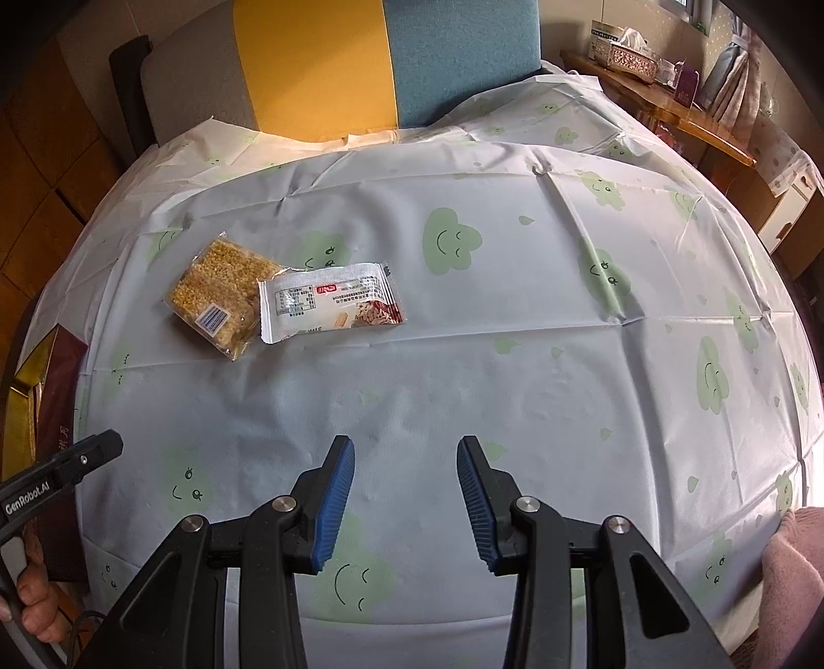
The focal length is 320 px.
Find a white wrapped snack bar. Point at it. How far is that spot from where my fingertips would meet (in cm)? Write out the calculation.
Where the fingertips would meet: at (407, 446), depth ≈ 12.9 cm
White wrapped snack bar: at (330, 301), depth ≈ 19.1 cm
Forward = object depth - fingertip depth = 19.1 - 12.9 = 6.2 cm
Right of the fingertips ≈ -4.7 cm
Down from the fingertips ≈ -7.2 cm
Straight-line distance = sqrt(forward^2 + right^2 + down^2) = sqrt(6.2^2 + (-4.7)^2 + (-7.2)^2) = 10.6 cm
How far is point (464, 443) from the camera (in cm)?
11.1
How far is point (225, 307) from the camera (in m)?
0.193
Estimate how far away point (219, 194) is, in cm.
28.9
